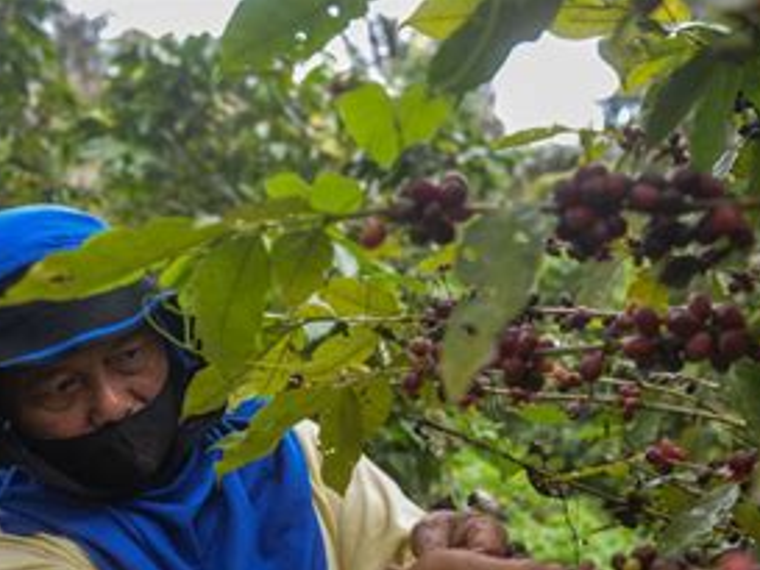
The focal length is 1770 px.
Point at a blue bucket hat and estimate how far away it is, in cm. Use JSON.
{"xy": [6, 332], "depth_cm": 155.7}
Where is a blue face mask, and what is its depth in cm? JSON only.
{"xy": [115, 451], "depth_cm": 161.0}
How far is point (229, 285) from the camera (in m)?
1.139
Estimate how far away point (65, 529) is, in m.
1.598
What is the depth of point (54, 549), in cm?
157.6
